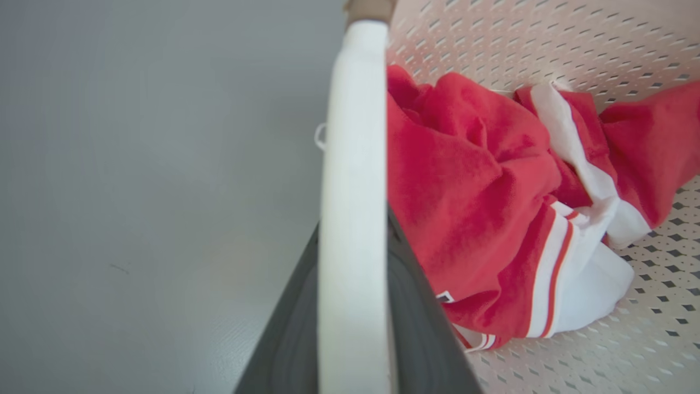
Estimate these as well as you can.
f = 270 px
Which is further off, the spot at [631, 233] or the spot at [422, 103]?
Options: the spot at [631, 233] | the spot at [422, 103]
the spot at [631, 233]
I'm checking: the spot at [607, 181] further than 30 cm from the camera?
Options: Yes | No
No
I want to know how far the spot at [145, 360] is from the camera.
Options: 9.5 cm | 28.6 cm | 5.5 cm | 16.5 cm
16.5 cm
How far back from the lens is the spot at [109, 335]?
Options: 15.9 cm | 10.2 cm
15.9 cm
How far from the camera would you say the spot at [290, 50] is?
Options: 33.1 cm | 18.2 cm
18.2 cm
